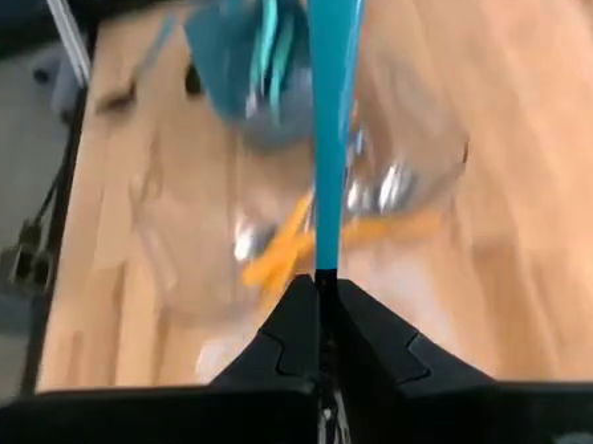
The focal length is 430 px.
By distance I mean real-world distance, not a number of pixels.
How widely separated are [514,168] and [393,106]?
14.0 cm

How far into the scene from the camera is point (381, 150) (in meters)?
0.45

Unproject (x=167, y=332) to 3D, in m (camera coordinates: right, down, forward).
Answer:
(-0.128, 0.110, 0.427)

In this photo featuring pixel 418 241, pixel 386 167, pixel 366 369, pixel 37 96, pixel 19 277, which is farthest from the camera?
pixel 37 96

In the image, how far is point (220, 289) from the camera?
431 millimetres

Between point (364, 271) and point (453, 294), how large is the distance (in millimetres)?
80

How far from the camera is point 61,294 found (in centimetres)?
48.1

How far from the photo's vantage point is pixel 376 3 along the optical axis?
0.54 meters

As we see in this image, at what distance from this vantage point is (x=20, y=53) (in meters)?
0.73

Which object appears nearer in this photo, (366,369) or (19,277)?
(366,369)

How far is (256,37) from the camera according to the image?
0.55 metres

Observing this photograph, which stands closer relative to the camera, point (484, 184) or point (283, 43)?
point (484, 184)

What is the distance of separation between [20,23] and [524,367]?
881 mm

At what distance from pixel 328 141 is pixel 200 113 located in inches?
19.35

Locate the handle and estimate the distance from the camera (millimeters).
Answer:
(333, 155), 84 millimeters

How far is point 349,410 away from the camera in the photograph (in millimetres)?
84

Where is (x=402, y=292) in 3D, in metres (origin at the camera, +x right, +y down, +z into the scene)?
(0.094, 0.062, 0.382)

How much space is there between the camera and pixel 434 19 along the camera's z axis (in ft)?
1.65
